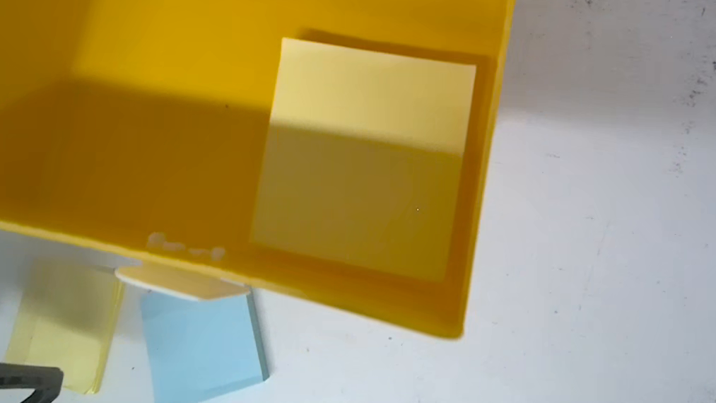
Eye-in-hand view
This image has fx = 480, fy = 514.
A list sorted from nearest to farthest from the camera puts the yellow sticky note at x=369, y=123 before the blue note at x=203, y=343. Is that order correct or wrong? correct
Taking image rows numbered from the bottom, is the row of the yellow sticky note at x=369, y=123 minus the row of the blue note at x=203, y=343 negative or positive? positive
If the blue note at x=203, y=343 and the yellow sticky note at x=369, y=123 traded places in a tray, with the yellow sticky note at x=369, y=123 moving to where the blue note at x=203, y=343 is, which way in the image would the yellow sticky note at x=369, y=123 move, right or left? left
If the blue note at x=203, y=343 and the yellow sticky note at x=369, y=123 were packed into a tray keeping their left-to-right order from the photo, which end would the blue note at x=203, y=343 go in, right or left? left
